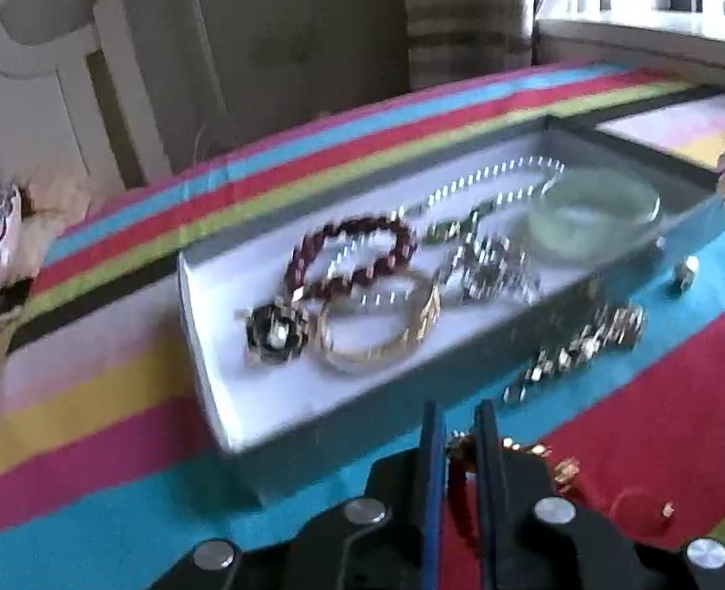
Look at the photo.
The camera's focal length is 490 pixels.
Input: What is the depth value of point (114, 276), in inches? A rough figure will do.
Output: 15 in
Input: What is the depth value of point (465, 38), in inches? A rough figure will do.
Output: 35 in
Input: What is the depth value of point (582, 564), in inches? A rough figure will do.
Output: 2 in
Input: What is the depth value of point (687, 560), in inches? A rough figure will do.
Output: 2 in
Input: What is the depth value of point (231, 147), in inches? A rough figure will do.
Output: 45 in
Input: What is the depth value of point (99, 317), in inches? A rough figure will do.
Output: 13 in
